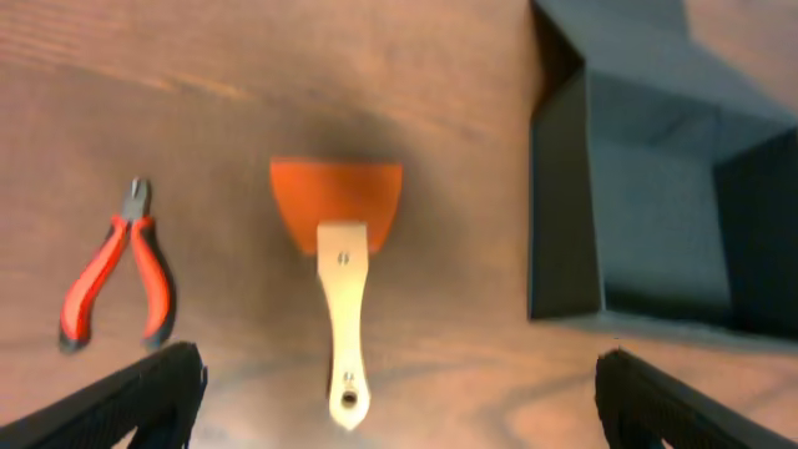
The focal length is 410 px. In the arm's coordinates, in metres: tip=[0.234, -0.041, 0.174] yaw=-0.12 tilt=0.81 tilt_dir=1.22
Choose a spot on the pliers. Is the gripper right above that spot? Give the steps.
Pliers: pixel (131, 225)
Spot straight below the gripper: (335, 365)
Error right in the image ≈ -0.134 m
Error up in the image ≈ 0.083 m
Image right, in the arm's axes = (cos(yaw), sin(yaw)) = (cos(-0.12), sin(-0.12)) = (0.993, -0.120)
Image up, in the arm's axes = (-sin(yaw), cos(yaw)) = (0.120, 0.993)
Move = error right × image right + error up × image up = -0.134 × (0.993, -0.120) + 0.083 × (0.120, 0.993) = (-0.123, 0.098) m
Target = tip + move = (0.234, -0.041) + (-0.123, 0.098) = (0.111, 0.057) m
Distance to move = √((-0.123)² + 0.098²) = 0.157 m
Lined up (within 0.02 m)? 0.157 ≥ 0.02, so no
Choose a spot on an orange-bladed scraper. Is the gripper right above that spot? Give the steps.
Orange-bladed scraper: pixel (337, 197)
Spot straight below the gripper: (335, 365)
Error right in the image ≈ -0.005 m
Error up in the image ≈ 0.114 m
Image right, in the arm's axes = (cos(yaw), sin(yaw)) = (cos(-0.12), sin(-0.12)) = (0.993, -0.120)
Image up, in the arm's axes = (-sin(yaw), cos(yaw)) = (0.120, 0.993)
Move = error right × image right + error up × image up = -0.005 × (0.993, -0.120) + 0.114 × (0.120, 0.993) = (0.009, 0.114) m
Target = tip + move = (0.234, -0.041) + (0.009, 0.114) = (0.243, 0.073) m
Distance to move = √(0.009² + 0.114²) = 0.114 m
Lined up (within 0.02 m)? 0.114 ≥ 0.02, so no
